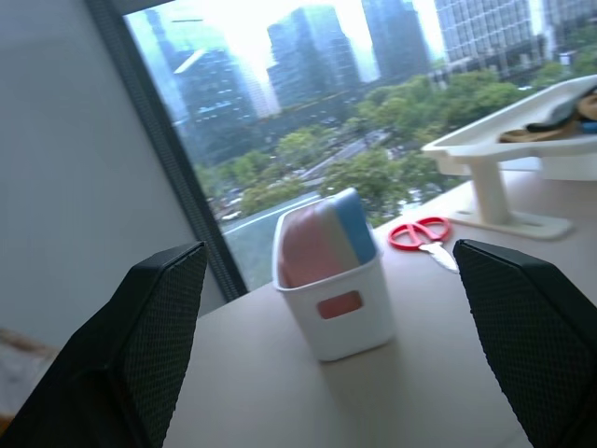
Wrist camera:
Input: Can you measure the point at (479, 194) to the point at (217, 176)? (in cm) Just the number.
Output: 61.2
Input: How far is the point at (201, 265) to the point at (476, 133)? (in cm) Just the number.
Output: 61.0
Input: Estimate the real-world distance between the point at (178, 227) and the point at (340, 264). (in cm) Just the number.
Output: 59.0
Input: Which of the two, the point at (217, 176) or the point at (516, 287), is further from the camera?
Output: point at (217, 176)
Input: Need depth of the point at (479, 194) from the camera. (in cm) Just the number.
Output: 50.3
